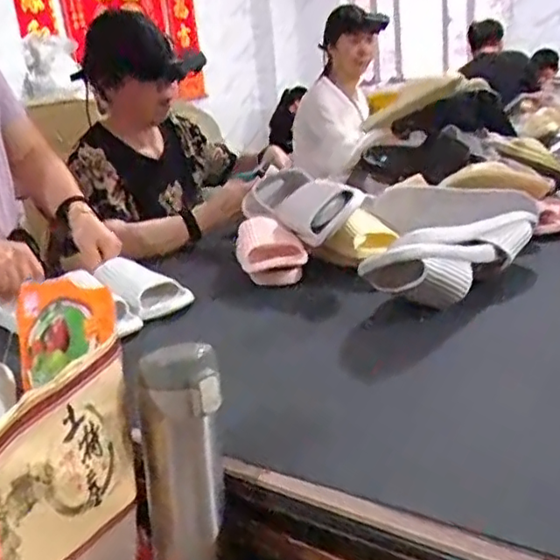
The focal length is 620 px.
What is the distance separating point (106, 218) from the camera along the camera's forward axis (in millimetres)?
1225

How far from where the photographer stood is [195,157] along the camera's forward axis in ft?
5.021

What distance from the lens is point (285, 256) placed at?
924 mm

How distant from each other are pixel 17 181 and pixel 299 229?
1.615 feet

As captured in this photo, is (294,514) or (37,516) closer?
(37,516)

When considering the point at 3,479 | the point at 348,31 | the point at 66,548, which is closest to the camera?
the point at 3,479

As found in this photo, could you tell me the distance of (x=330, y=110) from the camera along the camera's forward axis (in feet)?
6.573

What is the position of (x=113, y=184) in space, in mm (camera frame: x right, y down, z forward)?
(-338, -194, 1256)

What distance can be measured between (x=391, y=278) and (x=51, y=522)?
20.86 inches

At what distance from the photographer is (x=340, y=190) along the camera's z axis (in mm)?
934

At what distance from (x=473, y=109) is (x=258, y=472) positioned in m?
1.268

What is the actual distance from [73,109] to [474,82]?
1.049 m

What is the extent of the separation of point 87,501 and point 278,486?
16.1 centimetres

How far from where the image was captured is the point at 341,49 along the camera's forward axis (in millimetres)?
1925

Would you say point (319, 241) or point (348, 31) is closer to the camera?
point (319, 241)

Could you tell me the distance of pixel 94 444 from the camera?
0.426m

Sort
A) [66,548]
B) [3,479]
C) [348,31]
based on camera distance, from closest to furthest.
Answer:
[3,479], [66,548], [348,31]

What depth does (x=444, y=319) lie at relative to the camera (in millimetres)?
884

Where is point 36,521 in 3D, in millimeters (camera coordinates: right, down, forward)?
(-150, 149, 380)

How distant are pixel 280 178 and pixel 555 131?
1.243 meters

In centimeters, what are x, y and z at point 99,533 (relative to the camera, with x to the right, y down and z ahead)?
(-12.6, 17.6, 43.0)

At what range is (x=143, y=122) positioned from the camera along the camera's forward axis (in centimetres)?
129.1

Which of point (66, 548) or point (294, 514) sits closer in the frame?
point (66, 548)
